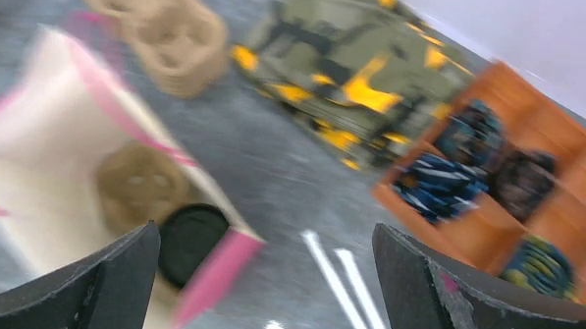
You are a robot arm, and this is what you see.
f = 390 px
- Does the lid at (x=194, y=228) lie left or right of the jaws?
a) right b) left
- b
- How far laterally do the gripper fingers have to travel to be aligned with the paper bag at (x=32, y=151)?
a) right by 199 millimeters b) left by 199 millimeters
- b
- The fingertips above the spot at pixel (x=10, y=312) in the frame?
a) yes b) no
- a
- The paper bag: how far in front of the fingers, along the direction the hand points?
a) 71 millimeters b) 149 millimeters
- b
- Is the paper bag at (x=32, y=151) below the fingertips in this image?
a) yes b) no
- b
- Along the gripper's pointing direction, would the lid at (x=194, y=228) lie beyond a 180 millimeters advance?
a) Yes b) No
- b
